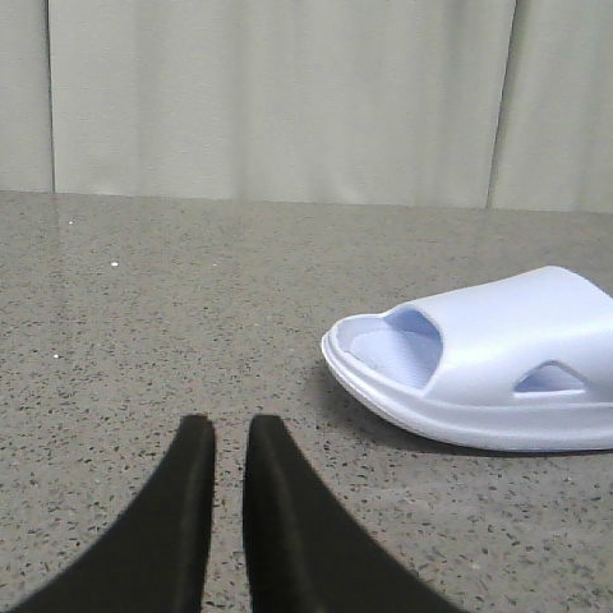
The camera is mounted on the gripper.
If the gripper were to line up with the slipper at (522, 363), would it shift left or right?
right
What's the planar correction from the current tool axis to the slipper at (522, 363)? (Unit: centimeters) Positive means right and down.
[12.2, 5.2]
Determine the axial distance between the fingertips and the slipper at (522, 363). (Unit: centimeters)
13.4
